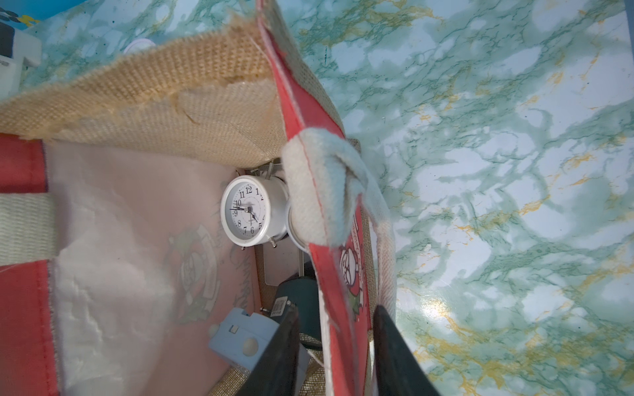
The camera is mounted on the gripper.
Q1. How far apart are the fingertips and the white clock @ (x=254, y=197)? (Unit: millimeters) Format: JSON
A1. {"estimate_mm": 207}

